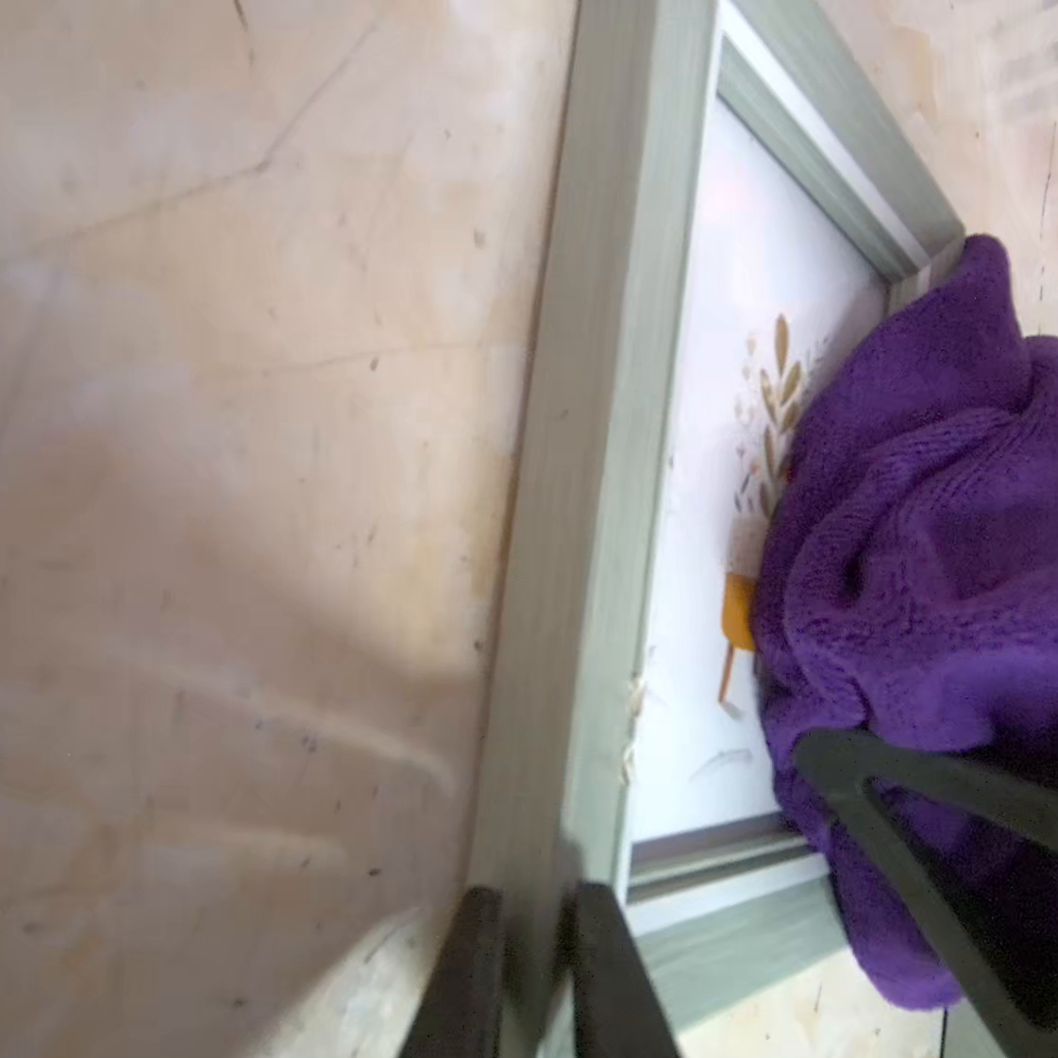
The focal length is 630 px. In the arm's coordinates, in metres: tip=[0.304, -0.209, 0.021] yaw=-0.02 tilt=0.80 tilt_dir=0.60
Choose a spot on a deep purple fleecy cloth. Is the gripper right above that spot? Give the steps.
Deep purple fleecy cloth: at (952, 627)
Going straight down, the gripper lands at: (528, 918)
Gap right in the picture: about 0.075 m
Gap up in the picture: about 0.038 m
Picture right, in the arm's axes = (cos(yaw), sin(yaw)) = (cos(-0.02), sin(-0.02)) = (1.000, -0.020)
Picture up, in the arm's axes = (-sin(yaw), cos(yaw)) = (0.020, 1.000)
Move = gap right * picture right + gap up * picture up = 0.075 * (1.000, -0.020) + 0.038 * (0.020, 1.000) = (0.076, 0.036) m
New position = tip + move = (0.304, -0.209) + (0.076, 0.036) = (0.380, -0.173) m
Length of the move = sqrt(0.076^2 + 0.036^2) = 0.084 m
Lined up (within 0.02 m)? 0.084 >= 0.02, so no
